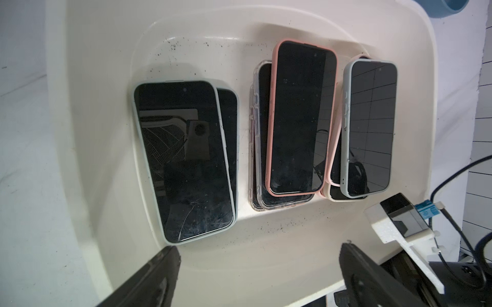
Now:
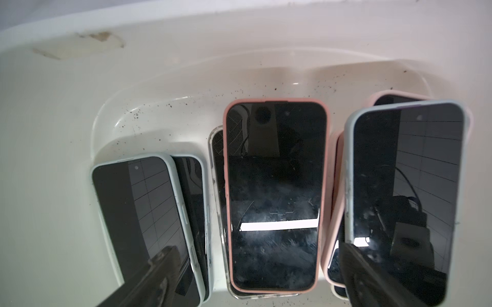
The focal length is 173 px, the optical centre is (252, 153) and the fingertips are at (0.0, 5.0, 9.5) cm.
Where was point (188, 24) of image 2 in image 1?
out of view
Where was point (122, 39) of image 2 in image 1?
out of view
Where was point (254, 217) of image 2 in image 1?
[288, 131]
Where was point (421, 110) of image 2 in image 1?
[380, 65]
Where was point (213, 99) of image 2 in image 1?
[244, 47]
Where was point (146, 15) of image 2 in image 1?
out of view
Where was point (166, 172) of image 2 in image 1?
[212, 97]
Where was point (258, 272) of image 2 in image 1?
[288, 178]
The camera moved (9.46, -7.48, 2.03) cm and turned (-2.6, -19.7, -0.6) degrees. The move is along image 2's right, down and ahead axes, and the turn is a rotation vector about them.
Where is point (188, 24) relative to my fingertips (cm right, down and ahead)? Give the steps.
Match in image 1: out of view, so can't triangulate
Depth ≈ 8.6 cm
Right of the camera ≈ -3.2 cm
Down from the camera ≈ -6.0 cm
Offset = (right, down, depth) - fingertips = (-3.2, -6.0, 8.6) - (0.0, 5.0, 9.5) = (-3.2, -11.0, -0.9) cm
If I closed now, would that point be between the fingertips? no
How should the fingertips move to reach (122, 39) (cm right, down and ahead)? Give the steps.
Match in image 1: out of view, so can't triangulate
Depth ≈ 8.9 cm
Right of the camera ≈ -6.8 cm
Down from the camera ≈ -5.5 cm
Offset = (right, down, depth) - fingertips = (-6.8, -5.5, 8.9) - (0.0, 5.0, 9.5) = (-6.8, -10.5, -0.6) cm
If I closed now, would that point be between the fingertips? no
